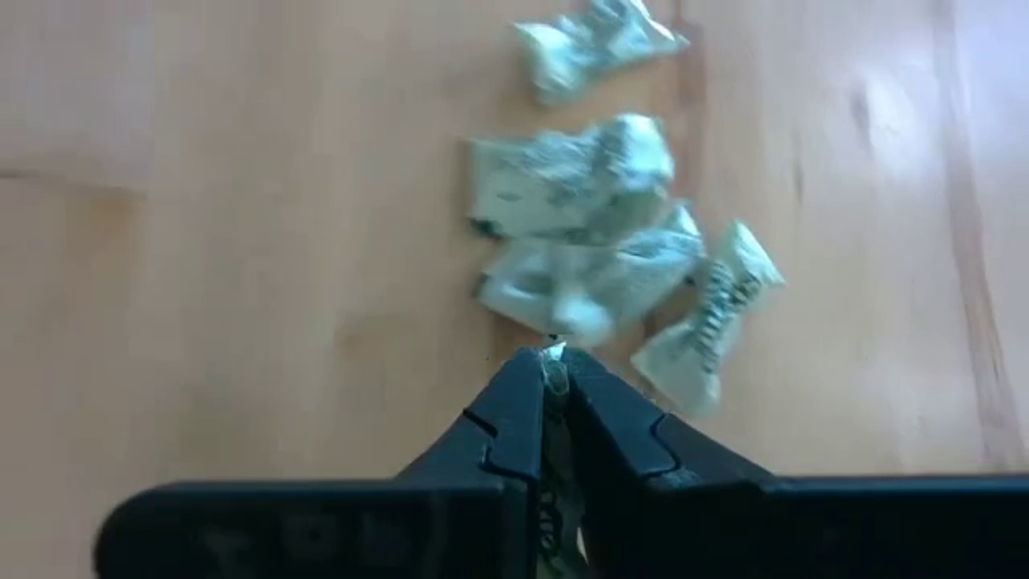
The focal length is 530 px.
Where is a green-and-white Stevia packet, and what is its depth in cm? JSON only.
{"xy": [677, 361], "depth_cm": 14.1}
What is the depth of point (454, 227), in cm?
14.1
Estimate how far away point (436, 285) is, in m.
0.14
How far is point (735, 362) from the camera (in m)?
0.15
